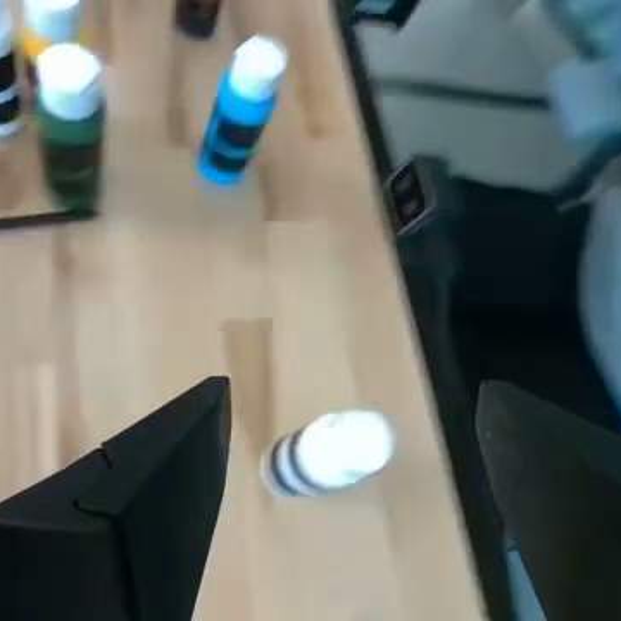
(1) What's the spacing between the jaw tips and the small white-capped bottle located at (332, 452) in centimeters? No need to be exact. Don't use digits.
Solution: fourteen centimetres
